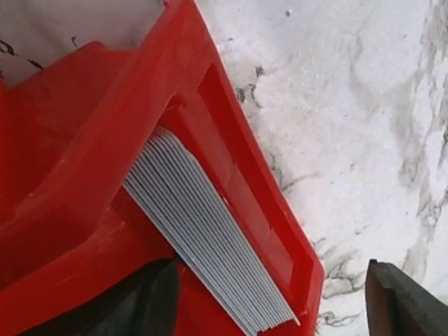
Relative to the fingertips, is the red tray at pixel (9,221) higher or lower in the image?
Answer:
higher
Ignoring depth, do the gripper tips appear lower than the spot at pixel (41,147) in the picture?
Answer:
yes
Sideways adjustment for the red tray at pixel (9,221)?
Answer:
left: 0.038 m
